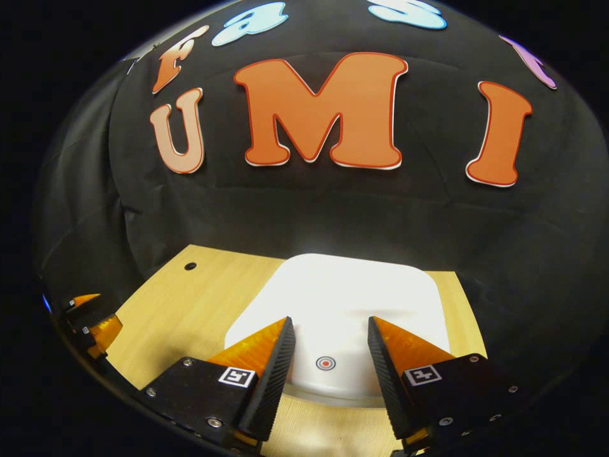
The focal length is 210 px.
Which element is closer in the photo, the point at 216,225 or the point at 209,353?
the point at 209,353

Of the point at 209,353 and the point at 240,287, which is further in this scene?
the point at 240,287

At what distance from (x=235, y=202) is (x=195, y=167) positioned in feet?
0.584

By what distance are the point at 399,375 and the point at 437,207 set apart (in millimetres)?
451

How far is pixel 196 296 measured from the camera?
1.850ft

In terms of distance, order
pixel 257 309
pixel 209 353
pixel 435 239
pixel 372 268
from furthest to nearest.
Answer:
pixel 435 239 → pixel 209 353 → pixel 372 268 → pixel 257 309

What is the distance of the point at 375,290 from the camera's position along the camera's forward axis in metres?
0.200

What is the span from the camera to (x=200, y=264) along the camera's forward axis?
72.2cm

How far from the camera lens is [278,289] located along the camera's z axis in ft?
0.709

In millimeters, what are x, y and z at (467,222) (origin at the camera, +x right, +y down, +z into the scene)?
(409, -21, 393)

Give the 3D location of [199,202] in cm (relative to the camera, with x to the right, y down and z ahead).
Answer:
(-35.8, -10.2, 61.8)

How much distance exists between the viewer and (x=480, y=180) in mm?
309

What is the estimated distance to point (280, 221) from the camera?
0.567 m

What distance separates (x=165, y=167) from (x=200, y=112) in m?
0.300

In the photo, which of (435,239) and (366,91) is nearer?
(366,91)

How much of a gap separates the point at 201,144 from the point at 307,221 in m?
0.383

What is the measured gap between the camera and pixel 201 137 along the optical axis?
434 mm

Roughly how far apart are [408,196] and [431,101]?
24.7 centimetres

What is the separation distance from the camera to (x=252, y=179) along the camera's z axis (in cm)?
48.9

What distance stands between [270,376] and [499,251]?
2.239 feet

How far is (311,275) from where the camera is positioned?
0.764 feet

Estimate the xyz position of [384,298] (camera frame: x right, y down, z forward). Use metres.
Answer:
(0.082, 0.084, 0.190)

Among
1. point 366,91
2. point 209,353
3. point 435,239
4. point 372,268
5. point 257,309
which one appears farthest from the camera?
point 435,239
